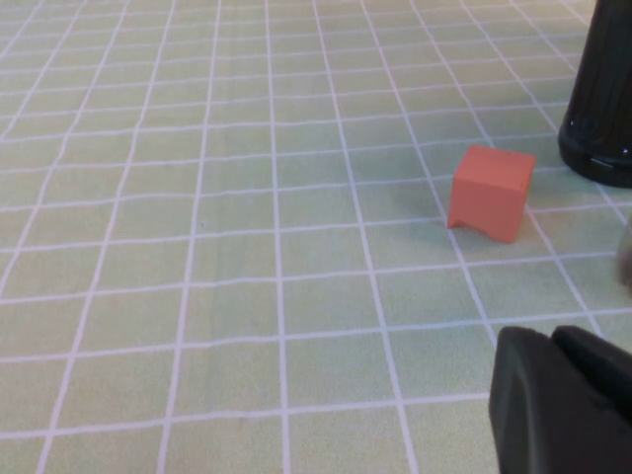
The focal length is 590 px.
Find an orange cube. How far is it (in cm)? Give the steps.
Pixel: (490, 194)
Endpoints: (479, 231), (499, 149)
Size in the image = √((499 − 479)² + (231 − 149)²) = 84 px
Real size ≈ 4.6 cm
Depth = focal length × real size / size in the image = 590 × 4.6 / 84 = 32.3 cm
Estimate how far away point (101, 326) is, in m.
0.291
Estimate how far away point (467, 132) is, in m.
0.405
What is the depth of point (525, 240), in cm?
32.2
